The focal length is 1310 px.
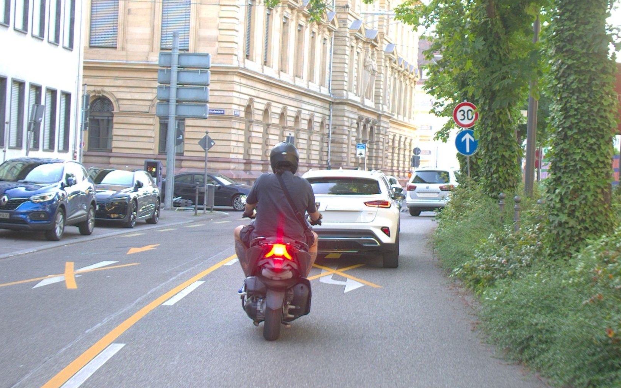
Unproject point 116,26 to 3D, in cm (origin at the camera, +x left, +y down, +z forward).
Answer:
(866, -745, 5832)

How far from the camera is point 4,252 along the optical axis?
830 inches

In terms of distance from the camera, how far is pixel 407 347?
10992mm

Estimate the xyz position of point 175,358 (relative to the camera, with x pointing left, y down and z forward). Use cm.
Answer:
(105, 127, 1016)

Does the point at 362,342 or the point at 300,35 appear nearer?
the point at 362,342

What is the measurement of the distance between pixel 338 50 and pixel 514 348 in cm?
6762

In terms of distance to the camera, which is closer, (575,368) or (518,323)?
(575,368)

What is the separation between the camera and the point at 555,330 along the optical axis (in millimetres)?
8493

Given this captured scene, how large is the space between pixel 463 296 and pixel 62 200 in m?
12.0

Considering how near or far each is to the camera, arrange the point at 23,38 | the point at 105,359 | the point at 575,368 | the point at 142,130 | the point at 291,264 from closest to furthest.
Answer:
the point at 575,368 < the point at 105,359 < the point at 291,264 < the point at 23,38 < the point at 142,130

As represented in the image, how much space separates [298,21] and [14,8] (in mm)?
31445

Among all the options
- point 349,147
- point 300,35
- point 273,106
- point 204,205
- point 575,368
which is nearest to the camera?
point 575,368

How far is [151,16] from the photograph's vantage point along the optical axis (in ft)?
190

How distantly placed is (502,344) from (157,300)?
4486 mm

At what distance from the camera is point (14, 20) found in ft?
120

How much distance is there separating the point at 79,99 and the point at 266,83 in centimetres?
1698

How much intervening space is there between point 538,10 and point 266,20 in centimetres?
3859

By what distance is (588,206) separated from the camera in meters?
12.6

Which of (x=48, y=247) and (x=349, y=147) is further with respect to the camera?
(x=349, y=147)

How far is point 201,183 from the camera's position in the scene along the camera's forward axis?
48438 millimetres

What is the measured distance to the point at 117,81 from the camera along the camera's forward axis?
58.0m

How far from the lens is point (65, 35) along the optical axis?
140 feet

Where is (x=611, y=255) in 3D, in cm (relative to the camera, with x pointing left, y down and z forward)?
(-239, 49, 1037)
